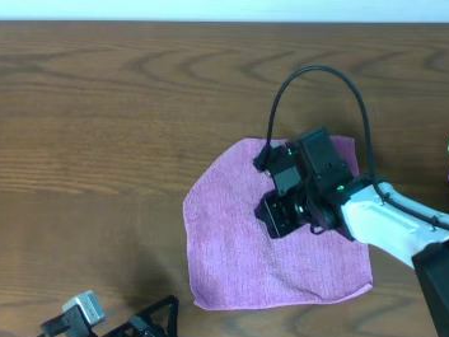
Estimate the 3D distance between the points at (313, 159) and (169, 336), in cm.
28.5
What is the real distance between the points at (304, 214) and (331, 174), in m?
0.088
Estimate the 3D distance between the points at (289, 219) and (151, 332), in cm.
26.0
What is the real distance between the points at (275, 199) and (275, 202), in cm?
0.6
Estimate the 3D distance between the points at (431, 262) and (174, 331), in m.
0.361
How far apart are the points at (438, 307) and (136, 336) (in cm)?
45.6
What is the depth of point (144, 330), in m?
0.699
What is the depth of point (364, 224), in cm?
65.2
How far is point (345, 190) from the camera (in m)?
0.701
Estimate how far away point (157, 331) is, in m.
0.710
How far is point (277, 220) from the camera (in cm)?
83.3
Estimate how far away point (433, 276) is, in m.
0.493
